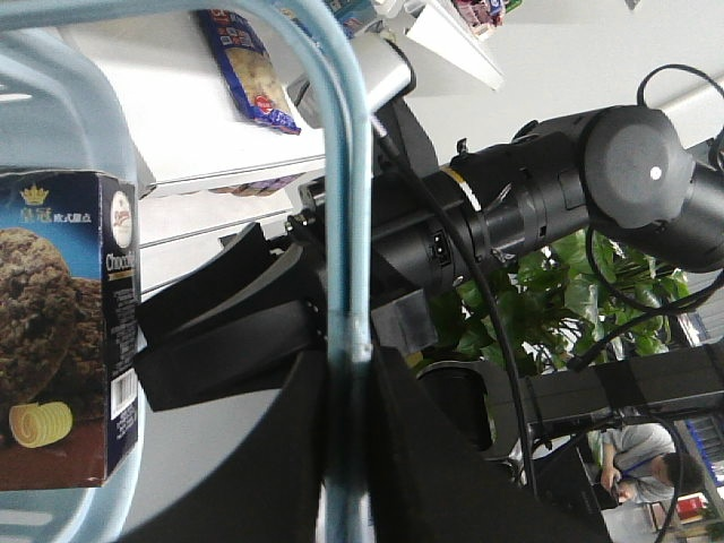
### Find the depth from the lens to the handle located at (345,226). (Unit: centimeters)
Depth: 11 cm.

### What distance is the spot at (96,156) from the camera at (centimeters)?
Maybe 24 cm.

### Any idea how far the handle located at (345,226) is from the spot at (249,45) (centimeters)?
Roughly 74 cm.

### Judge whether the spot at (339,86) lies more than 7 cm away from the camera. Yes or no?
yes

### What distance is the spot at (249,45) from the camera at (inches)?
Roughly 31 in.

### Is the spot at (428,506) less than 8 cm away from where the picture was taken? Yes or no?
yes

